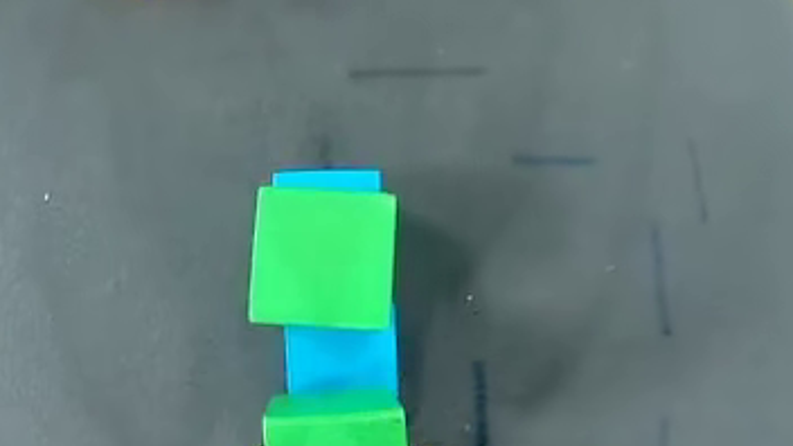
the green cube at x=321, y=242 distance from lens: 10.1 cm
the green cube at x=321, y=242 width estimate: 3.0 cm
